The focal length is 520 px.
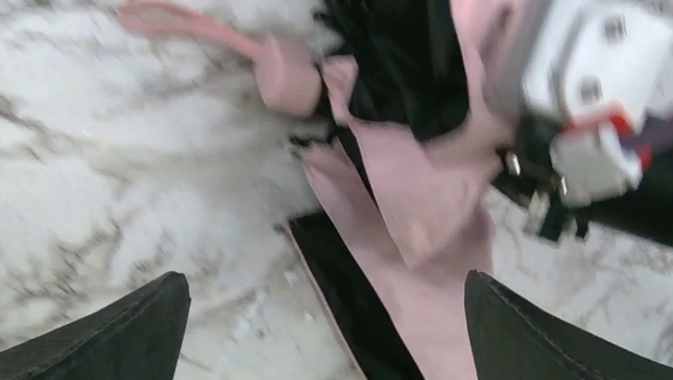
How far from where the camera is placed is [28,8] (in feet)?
0.885

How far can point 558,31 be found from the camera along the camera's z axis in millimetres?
156

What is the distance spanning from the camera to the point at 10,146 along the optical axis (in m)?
0.262

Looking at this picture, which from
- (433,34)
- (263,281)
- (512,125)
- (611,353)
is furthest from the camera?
(263,281)

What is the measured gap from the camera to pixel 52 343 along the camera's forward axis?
0.093 metres

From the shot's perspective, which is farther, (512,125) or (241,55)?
(241,55)

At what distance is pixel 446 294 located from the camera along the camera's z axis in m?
0.297

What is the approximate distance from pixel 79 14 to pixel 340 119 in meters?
0.147

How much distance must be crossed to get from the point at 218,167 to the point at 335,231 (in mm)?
79

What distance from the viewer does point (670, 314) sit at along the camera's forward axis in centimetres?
45.4

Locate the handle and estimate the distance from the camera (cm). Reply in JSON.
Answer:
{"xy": [211, 30], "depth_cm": 29.3}

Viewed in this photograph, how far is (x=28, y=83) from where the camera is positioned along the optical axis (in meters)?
0.267

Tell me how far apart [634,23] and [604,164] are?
45 millimetres

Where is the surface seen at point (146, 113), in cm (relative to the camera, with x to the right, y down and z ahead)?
(-10.3, -4.2, 28.9)

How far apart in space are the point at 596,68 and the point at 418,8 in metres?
0.081

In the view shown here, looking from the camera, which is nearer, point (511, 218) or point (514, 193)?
point (514, 193)

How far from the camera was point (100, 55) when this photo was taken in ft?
0.924

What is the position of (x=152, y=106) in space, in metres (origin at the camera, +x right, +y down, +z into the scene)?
(-0.101, -0.046, 0.291)
